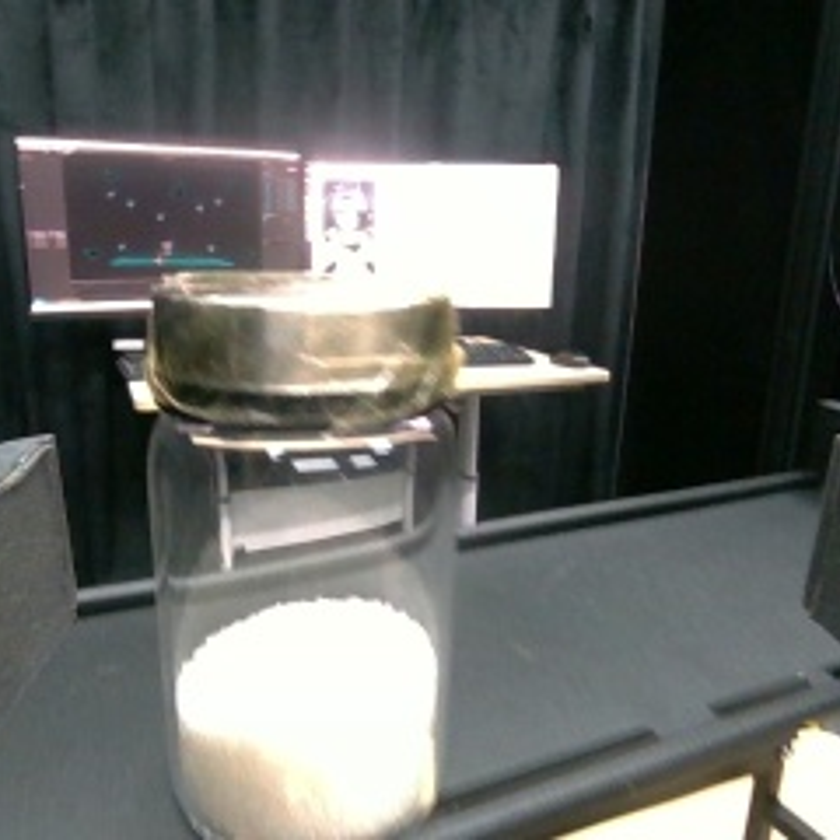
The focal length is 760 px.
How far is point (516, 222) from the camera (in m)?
1.933
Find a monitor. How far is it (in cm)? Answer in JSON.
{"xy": [141, 211], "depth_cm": 173.7}
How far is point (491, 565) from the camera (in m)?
0.262
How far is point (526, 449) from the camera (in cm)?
219.0
